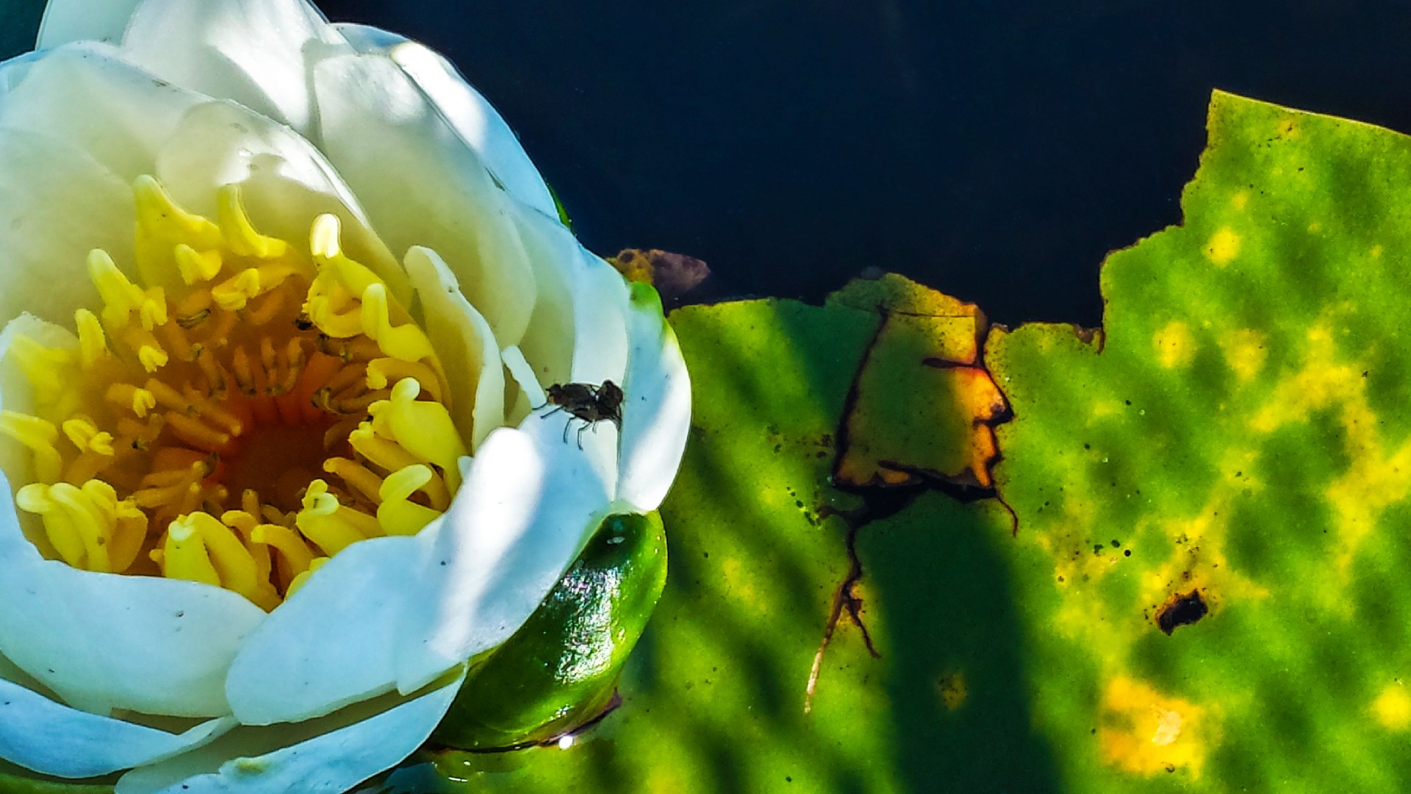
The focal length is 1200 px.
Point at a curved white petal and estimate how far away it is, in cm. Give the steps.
Location: (431, 581)
Edges: (239, 717), (614, 453)
Size in the image = sqrt((614 - 239)^2 + (717 - 453)^2) = 459 px
True size ≈ 3.9 cm
Depth = focal length * true size / size in the image = 1200 * 3.9 / 459 = 10.2 cm
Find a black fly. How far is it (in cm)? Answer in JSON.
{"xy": [586, 404], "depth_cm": 10.9}
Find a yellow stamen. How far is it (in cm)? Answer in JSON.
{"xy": [421, 428], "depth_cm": 11.2}
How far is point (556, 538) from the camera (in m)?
0.105
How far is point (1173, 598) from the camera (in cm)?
16.4
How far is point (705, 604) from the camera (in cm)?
16.3
